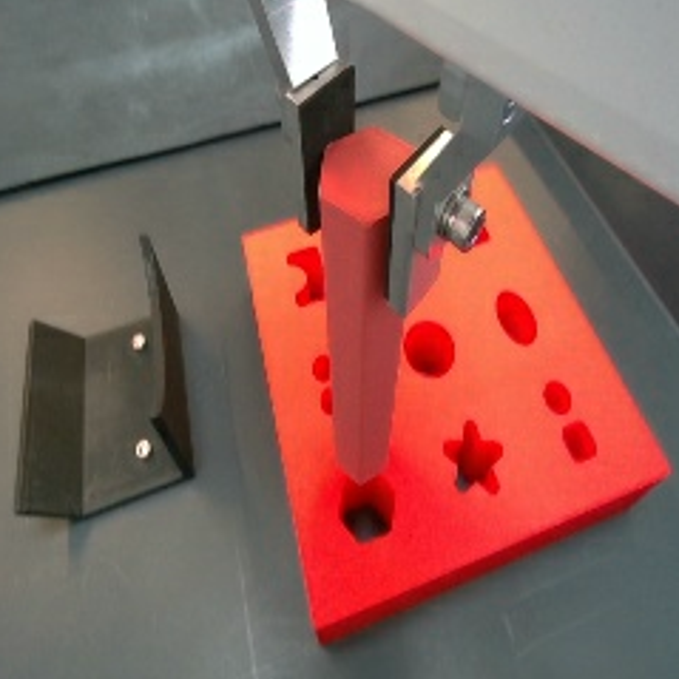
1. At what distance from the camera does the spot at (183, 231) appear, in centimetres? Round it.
43 centimetres
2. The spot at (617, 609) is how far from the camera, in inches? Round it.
11 inches
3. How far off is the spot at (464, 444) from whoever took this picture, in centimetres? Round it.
30 centimetres
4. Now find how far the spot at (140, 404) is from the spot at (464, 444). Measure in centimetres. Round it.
24 centimetres
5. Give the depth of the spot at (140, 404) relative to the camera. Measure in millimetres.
344 millimetres
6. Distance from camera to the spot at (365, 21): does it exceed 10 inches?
Yes
